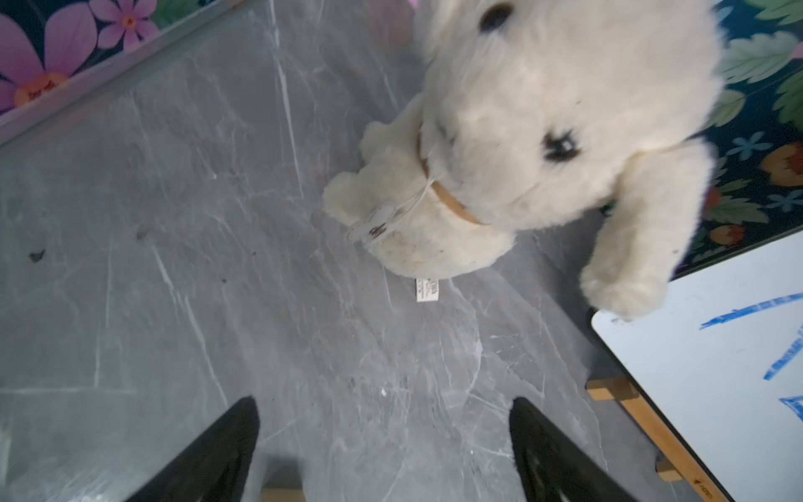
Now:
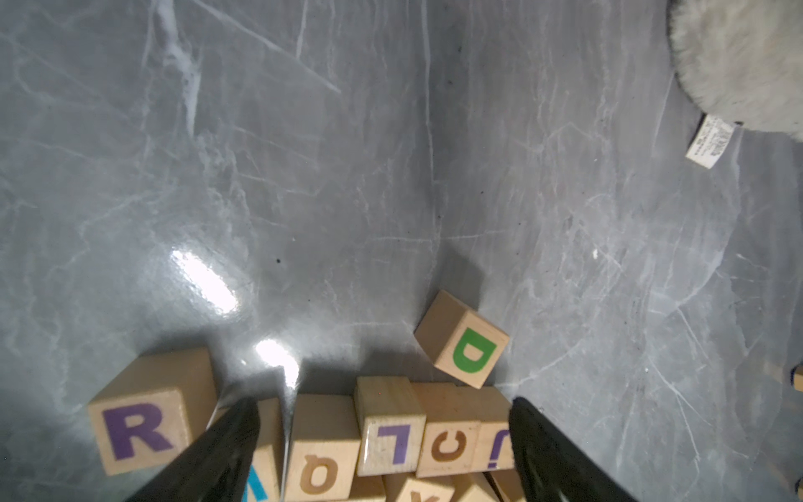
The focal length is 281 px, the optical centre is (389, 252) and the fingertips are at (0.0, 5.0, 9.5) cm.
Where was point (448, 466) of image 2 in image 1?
out of view
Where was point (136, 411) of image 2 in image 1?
out of view
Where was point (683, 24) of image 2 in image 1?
[368, 246]
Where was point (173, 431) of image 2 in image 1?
out of view
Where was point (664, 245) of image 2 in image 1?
[433, 359]
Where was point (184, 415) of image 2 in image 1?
out of view
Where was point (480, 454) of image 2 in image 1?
out of view
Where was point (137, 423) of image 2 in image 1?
out of view
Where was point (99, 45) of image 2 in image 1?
out of view
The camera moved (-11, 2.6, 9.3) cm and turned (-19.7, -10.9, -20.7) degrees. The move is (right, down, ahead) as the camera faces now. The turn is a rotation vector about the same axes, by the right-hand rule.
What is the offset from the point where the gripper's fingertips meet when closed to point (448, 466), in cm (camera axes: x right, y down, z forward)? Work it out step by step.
Match in image 1: out of view, so can't triangulate
Estimated depth ≈ 13.8 cm
Right of the camera ≈ 2.9 cm
Down from the camera ≈ 9.9 cm
Offset = (right, down, depth) - fingertips = (2.9, 9.9, 13.8) - (0.0, 5.0, 9.5) = (2.9, 4.9, 4.3) cm
Between the fingers? no
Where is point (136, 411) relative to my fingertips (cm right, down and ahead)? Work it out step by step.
Match in image 1: out of view, so can't triangulate
Estimated depth ≈ 10.3 cm
Right of the camera ≈ -9.3 cm
Down from the camera ≈ 5.5 cm
Offset = (right, down, depth) - fingertips = (-9.3, 5.5, 10.3) - (0.0, 5.0, 9.5) = (-9.3, 0.5, 0.8) cm
Between the fingers? no
